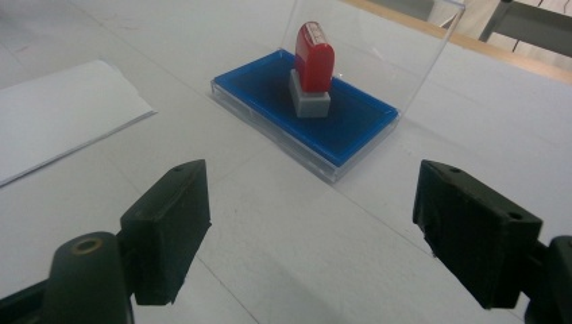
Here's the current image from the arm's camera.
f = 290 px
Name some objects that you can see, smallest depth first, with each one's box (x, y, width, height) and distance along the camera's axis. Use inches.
1. white paper: [0, 61, 154, 125], 8.7 in
2. blue ink pad: [213, 50, 186, 117], 9.0 in
3. dark chair: [479, 0, 93, 57], 50.9 in

